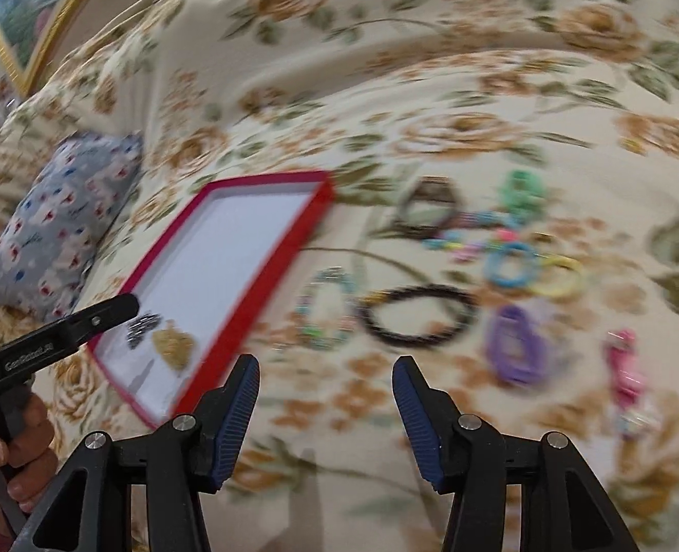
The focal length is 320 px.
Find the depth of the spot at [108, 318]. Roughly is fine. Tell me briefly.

The spot at [108, 318] sits about 165 mm away.

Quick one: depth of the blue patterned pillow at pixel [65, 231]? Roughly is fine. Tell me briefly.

512 mm or so.

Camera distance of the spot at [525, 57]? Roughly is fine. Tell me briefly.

Estimated at 358 mm.

